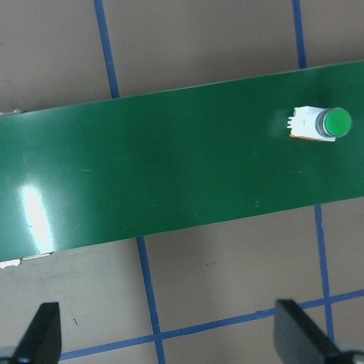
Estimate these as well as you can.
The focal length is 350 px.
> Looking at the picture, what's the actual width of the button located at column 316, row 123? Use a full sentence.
The span of the button located at column 316, row 123 from edge to edge is 3 centimeters.
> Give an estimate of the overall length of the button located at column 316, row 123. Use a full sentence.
Measured along its longest side, the button located at column 316, row 123 is about 6 centimeters.
